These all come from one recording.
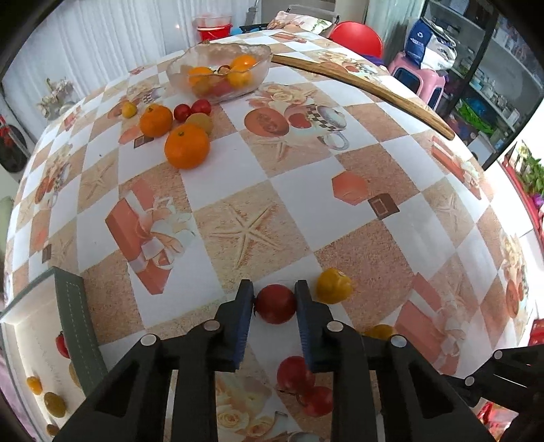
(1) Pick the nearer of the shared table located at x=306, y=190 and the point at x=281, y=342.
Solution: point at x=281, y=342
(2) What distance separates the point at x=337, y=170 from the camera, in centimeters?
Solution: 16.7
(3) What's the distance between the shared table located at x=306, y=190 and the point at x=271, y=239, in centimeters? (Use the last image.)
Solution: 4.8
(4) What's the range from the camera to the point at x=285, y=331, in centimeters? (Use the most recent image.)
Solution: 11.9
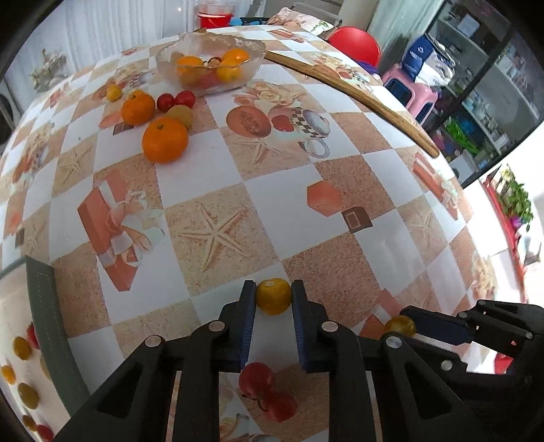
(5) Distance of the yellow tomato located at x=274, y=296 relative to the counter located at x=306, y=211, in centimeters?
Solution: 7.2
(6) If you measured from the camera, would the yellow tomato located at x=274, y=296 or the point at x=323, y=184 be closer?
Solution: yellow tomato located at x=274, y=296
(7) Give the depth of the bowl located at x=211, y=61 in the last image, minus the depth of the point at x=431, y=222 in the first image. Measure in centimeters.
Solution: 2.4
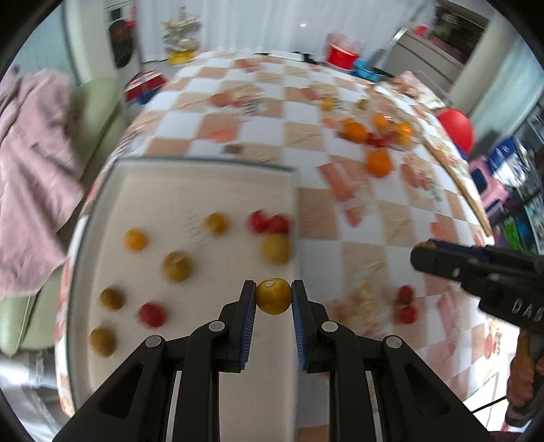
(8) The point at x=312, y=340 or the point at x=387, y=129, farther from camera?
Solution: point at x=387, y=129
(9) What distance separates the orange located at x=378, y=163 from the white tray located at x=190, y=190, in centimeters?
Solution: 24.5
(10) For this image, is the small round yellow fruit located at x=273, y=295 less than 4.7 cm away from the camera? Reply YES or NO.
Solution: NO.
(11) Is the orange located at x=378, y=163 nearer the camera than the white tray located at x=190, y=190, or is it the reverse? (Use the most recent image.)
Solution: white tray
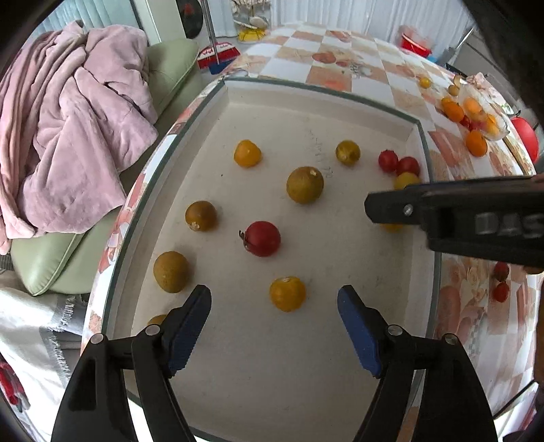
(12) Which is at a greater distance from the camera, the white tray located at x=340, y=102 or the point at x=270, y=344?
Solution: white tray located at x=340, y=102
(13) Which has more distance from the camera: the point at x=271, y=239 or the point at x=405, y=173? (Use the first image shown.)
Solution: point at x=405, y=173
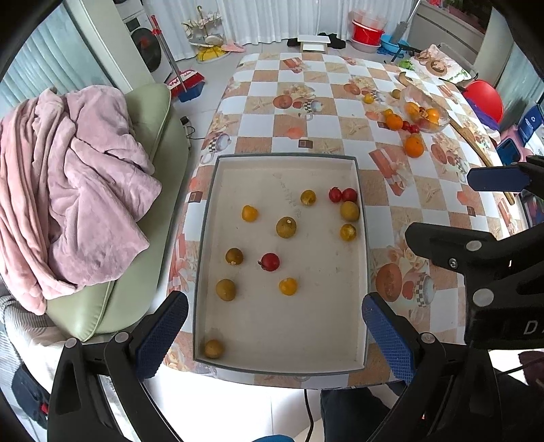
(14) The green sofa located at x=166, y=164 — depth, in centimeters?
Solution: 71.1
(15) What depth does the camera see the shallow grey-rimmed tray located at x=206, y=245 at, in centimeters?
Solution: 27.1
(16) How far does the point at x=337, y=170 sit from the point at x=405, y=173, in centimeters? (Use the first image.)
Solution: 7.7
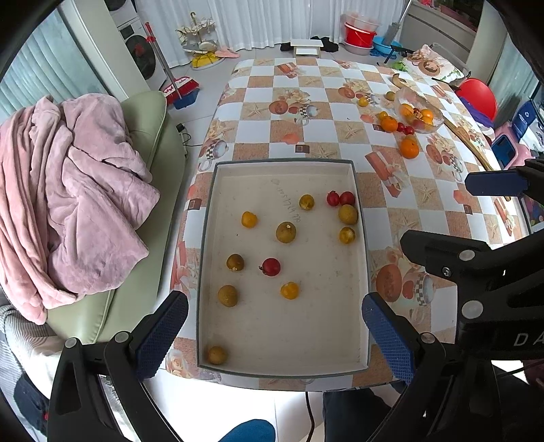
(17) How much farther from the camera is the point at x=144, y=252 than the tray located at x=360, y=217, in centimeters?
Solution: 23.1
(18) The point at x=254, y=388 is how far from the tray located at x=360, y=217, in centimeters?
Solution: 27.4
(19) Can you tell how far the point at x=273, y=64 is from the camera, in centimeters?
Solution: 46.7
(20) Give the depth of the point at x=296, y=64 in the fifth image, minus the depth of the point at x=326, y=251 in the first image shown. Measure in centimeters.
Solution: 29.7
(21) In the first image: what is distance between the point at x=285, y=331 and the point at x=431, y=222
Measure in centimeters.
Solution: 15.7
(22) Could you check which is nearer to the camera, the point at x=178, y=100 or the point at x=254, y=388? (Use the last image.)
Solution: point at x=254, y=388
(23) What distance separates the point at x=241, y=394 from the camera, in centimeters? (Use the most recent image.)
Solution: 69.0
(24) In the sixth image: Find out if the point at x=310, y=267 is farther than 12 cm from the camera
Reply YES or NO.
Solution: YES.
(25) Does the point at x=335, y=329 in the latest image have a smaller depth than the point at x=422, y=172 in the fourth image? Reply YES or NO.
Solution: NO.
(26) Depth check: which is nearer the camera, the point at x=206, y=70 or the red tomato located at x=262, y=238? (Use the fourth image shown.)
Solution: red tomato located at x=262, y=238
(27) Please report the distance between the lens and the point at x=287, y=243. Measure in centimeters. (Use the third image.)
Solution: 18.5
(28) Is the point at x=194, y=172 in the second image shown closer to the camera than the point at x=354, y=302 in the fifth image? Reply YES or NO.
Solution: YES.
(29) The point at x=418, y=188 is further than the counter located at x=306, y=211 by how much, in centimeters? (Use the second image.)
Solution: 4.1
